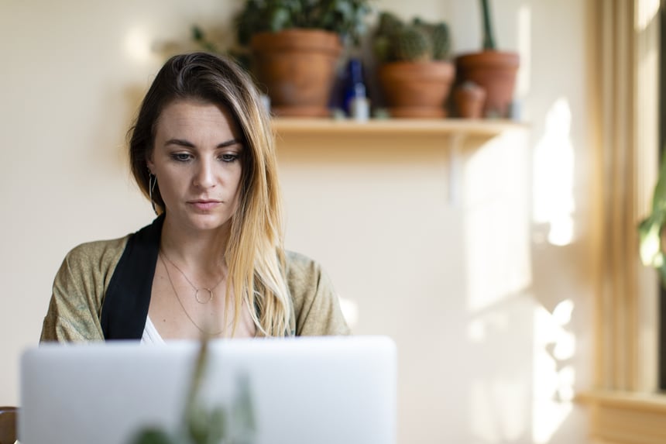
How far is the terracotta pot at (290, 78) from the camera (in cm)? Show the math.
Edge pixels: (250, 50), (342, 50)
Physical size ≈ 30.1 cm
Apparent size = 342 − 250 = 92 px
Focal length ≈ 720 px
Distance = focal length × physical size / apparent size = 720 × 30.1 / 92 = 235.6 cm
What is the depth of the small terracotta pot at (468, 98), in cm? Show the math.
Edge pixels: (470, 81), (470, 118)
Physical size ≈ 12.6 cm
Apparent size = 118 − 81 = 37 px
Distance = focal length × physical size / apparent size = 720 × 12.6 / 37 = 245.2 cm
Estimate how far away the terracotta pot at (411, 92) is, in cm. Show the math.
Edge pixels: (378, 76), (454, 76)
Physical size ≈ 25.8 cm
Apparent size = 454 − 378 = 76 px
Distance = focal length × physical size / apparent size = 720 × 25.8 / 76 = 244.4 cm
